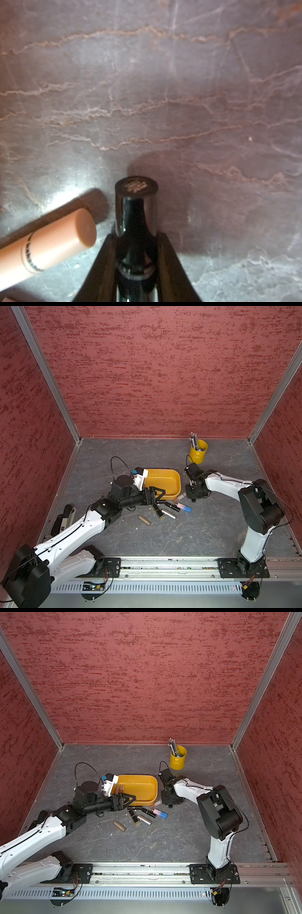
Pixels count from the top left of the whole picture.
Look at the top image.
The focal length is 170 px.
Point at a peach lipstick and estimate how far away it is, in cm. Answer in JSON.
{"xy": [43, 250], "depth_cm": 8.1}
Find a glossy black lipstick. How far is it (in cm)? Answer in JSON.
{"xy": [136, 209], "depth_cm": 7.1}
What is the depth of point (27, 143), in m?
0.087
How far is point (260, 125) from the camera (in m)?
0.082
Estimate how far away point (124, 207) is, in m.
0.073
